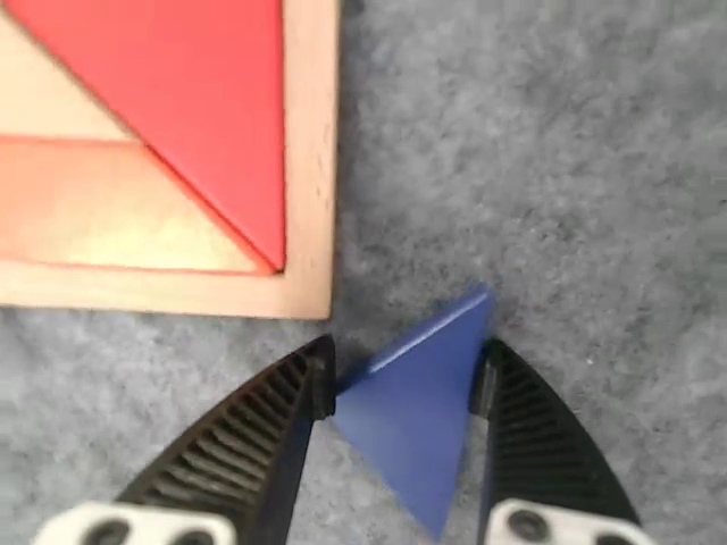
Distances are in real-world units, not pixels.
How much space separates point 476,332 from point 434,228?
2.5 cm

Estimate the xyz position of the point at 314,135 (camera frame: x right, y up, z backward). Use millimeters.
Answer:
(-8, 25, -99)

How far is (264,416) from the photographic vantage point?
0.098 metres

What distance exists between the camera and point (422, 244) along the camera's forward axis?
4.52 inches

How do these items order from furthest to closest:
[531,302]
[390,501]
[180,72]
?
[390,501] > [531,302] > [180,72]

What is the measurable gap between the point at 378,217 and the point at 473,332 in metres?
0.033

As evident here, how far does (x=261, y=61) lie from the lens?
0.095m

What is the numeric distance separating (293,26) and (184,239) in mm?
47

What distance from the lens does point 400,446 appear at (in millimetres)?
129

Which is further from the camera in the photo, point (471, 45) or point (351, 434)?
point (351, 434)

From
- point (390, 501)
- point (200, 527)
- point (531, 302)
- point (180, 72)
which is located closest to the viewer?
point (200, 527)

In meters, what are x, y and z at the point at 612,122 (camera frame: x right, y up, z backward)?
(0.051, 0.029, -0.104)

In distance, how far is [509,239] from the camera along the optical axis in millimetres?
113

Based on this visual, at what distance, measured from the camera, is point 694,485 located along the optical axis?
133 mm

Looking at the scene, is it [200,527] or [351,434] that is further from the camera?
[351,434]

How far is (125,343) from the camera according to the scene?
125mm

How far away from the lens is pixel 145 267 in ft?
0.359

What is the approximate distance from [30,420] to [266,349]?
66mm

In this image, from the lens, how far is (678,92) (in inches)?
4.01

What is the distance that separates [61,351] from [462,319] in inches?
3.81

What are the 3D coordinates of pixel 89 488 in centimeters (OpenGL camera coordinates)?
(-7.3, -6.0, -14.0)

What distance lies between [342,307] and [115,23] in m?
0.072

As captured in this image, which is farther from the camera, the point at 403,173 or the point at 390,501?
the point at 390,501
